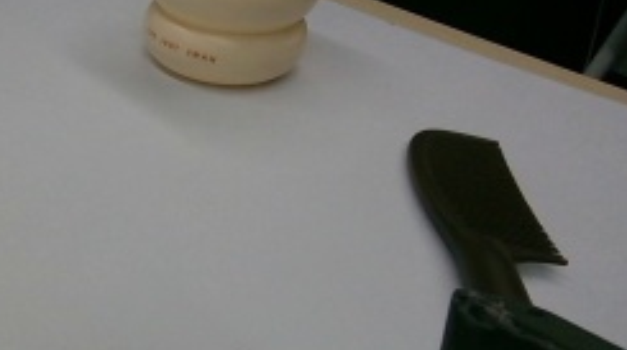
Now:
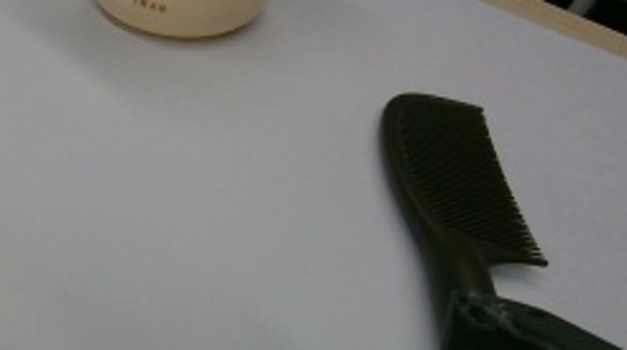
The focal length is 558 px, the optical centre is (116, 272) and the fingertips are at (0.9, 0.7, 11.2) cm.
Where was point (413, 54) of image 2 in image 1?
[432, 101]
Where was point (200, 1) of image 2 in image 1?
[244, 53]
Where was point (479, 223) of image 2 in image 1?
[504, 230]
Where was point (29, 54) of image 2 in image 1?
[97, 97]
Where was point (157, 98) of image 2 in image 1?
[209, 132]
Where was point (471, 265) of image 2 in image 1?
[500, 264]
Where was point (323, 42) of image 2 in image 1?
[352, 90]
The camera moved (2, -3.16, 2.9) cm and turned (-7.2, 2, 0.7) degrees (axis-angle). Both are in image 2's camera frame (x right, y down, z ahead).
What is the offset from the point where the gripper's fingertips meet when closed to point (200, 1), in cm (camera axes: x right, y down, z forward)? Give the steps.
Match in image 1: (244, 53)
Lens distortion: small
Without the rotation = (244, 53) rotated by (7.2, -2, -0.7) degrees = (227, -32)
Shift in y = -32 - 1 = -33 px
Pixels from centre = -32 - 272 = -304 px
Depth = (focal length * move down - pixels from centre * move ahead) / shift = (558 * (-3.16) - (-304) * 2.9) / (-33) = (-1763.28 - (-881.6)) / (-33) = -881.68 / (-33) = 26.7 cm
Right of the camera = (x - centre x) * depth / focal length = (200 - 116) * 26.7 / 558 = 4.0 cm
Down from the camera = (y - centre y) * depth / focal length = (1 - 272) * 26.7 / 558 = -13.0 cm
From the fingertips = (right, down, depth) - fingertips = (4.0, -13.0, 26.7) - (0.9, 0.7, 11.2) = (3.1, -13.7, 15.5) cm
Is that point where the fingertips would close? no
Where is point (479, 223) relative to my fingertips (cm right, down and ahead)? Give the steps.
Match in image 1: (504, 230)
Lens distortion: small
Without the rotation = (504, 230) rotated by (7.2, -2, -0.7) degrees = (481, 156)
Shift in y = 156 - 223 = -67 px
Pixels from centre = 156 - 272 = -116 px
Depth = (focal length * move down - pixels from centre * move ahead) / shift = (558 * (-3.16) - (-116) * 2.9) / (-67) = (-1763.28 - (-336.4)) / (-67) = -1426.88 / (-67) = 21.3 cm
Right of the camera = (x - centre x) * depth / focal length = (479 - 116) * 21.3 / 558 = 13.9 cm
Down from the camera = (y - centre y) * depth / focal length = (223 - 272) * 21.3 / 558 = -1.9 cm
From the fingertips = (right, down, depth) - fingertips = (13.9, -1.9, 21.3) - (0.9, 0.7, 11.2) = (13.0, -2.6, 10.1) cm
Is that point where the fingertips would close? no
